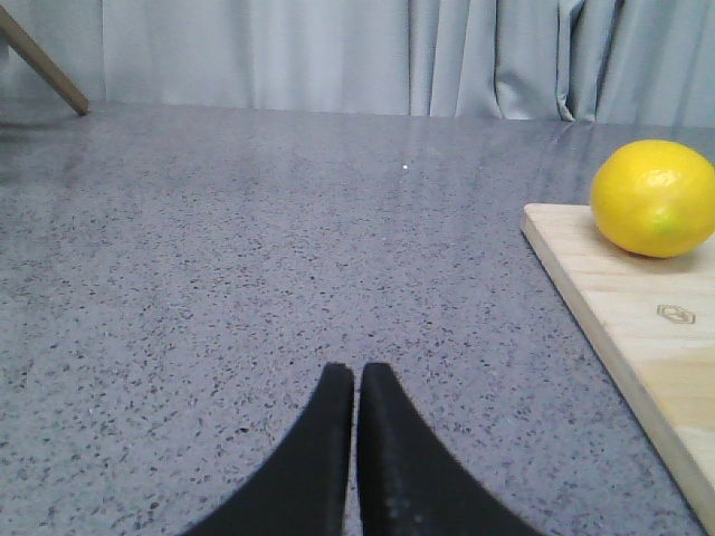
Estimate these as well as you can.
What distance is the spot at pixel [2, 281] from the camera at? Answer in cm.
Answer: 30.9
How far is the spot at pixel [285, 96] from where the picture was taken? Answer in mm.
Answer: 693
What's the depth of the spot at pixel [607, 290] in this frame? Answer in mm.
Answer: 288
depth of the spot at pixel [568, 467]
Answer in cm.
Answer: 20.8
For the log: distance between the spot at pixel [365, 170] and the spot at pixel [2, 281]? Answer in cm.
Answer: 29.5
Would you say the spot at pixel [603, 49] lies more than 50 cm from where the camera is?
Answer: yes
